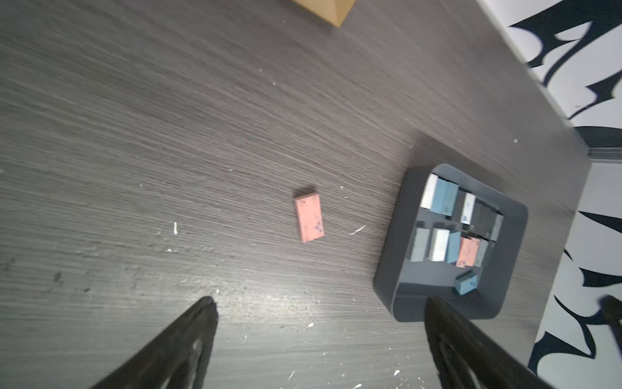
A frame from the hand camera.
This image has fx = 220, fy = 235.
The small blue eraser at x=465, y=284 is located 386 mm from the end effector's fingertips.
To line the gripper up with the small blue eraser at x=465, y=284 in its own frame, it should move 252 mm to the right and 216 mm down.
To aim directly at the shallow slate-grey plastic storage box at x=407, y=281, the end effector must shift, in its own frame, down.
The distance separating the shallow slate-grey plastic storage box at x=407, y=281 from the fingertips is 268 mm.
